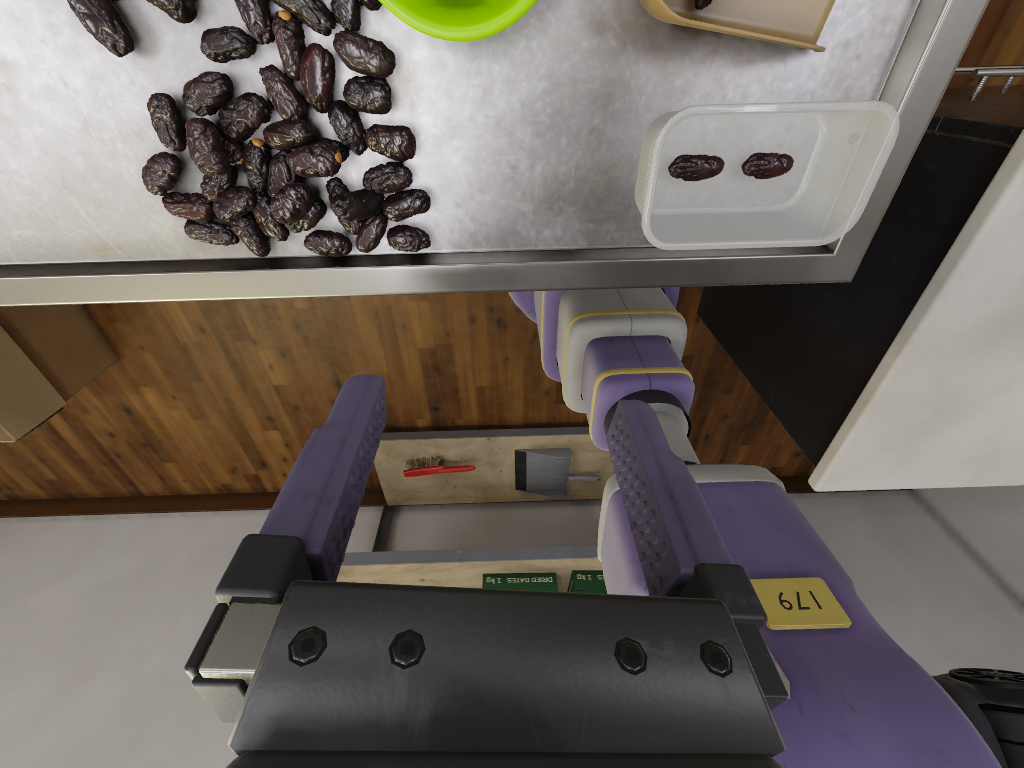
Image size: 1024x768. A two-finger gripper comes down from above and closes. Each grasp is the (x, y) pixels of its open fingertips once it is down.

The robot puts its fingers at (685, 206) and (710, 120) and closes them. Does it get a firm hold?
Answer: Yes

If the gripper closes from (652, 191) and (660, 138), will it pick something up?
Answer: No

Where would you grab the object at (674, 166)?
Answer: [[685, 191], [697, 137]]

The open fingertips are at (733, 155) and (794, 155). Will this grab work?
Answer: Yes

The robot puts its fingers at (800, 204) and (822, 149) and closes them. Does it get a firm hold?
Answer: No

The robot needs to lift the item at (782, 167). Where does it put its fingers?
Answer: [[754, 187], [768, 136]]

